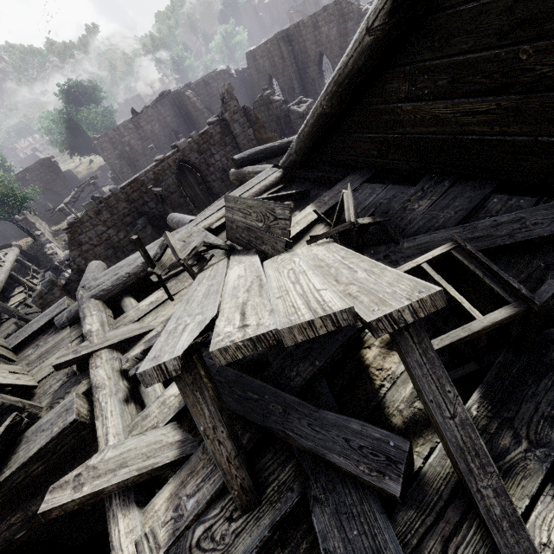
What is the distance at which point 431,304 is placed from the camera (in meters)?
1.26

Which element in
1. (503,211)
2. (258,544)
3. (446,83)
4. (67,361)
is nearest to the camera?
(258,544)

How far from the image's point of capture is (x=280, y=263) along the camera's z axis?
2510 millimetres

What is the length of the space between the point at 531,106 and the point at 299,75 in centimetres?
3332

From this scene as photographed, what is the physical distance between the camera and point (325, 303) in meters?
1.40

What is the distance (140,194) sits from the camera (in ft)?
50.0

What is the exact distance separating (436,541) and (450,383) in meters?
0.73

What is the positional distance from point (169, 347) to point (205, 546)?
1281 mm

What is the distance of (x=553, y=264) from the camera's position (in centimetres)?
204

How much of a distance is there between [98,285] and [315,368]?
14.1 ft

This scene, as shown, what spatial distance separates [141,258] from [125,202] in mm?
12067

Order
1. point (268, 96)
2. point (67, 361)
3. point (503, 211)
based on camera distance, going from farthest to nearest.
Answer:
point (268, 96) → point (67, 361) → point (503, 211)

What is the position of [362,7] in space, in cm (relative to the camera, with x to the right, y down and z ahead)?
(664, -2100, 2158)

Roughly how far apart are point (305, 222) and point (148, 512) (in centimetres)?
326

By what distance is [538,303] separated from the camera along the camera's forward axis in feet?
4.41

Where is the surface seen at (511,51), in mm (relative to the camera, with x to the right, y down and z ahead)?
(1915, -1844, 2266)

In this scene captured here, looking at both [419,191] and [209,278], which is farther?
[419,191]

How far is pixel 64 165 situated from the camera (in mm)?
61469

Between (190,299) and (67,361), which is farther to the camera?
(67,361)

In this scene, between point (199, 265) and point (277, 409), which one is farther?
point (199, 265)

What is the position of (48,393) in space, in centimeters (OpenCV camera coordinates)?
(-282, 143, 341)

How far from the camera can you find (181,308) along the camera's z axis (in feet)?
6.87

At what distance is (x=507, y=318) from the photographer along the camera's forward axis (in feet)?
4.64
